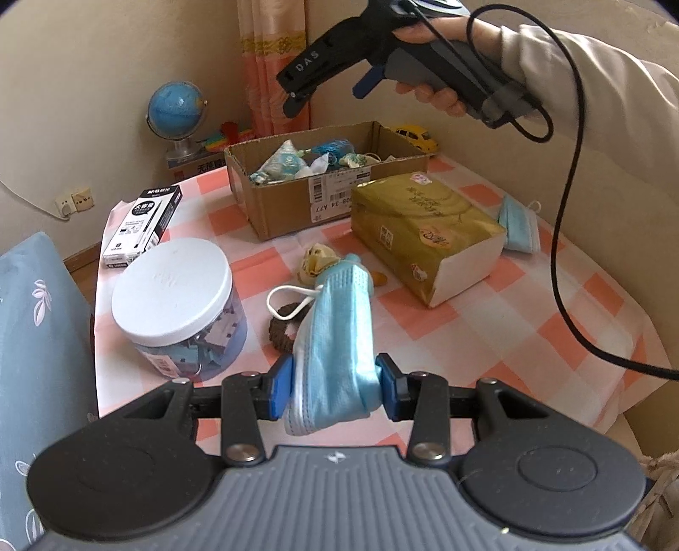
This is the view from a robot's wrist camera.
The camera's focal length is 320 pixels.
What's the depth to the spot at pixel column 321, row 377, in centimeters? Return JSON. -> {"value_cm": 13}
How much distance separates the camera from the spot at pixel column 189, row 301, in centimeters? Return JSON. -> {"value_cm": 20}
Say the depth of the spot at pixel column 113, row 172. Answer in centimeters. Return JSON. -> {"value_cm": 97}
